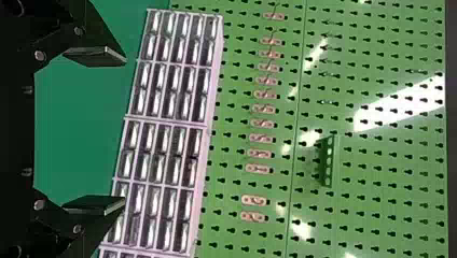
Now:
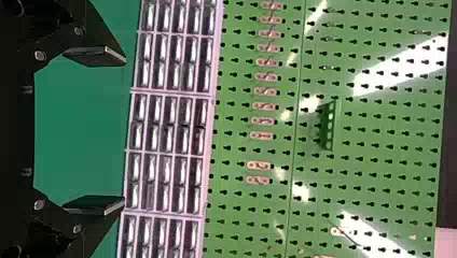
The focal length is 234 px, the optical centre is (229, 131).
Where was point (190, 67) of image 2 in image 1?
[186, 96]
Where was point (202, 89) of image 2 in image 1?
[197, 119]
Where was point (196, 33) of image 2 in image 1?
[194, 64]
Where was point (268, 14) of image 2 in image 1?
[267, 49]
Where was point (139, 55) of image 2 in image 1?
[136, 82]
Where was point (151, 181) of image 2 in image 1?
[137, 213]
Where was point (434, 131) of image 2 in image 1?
[439, 171]
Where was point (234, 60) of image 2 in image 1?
[232, 91]
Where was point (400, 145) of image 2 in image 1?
[403, 184]
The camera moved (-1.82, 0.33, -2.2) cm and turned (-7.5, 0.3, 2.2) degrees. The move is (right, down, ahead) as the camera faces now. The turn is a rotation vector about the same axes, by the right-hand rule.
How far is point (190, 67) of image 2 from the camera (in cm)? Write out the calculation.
Same point in image 1: (186, 96)
Lens distortion: small
Without the rotation = (186, 96) rotated by (7.5, -0.3, -2.2) degrees = (182, 66)
Disparity in x = 182 - 190 = -8 px, too small to triangulate
Estimated depth: about 63.3 cm
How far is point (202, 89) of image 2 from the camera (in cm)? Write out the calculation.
Same point in image 1: (197, 119)
Lens distortion: small
Without the rotation = (197, 119) rotated by (7.5, -0.3, -2.2) degrees = (194, 89)
Disparity in x = 194 - 202 = -8 px, too small to triangulate
Estimated depth: about 63.7 cm
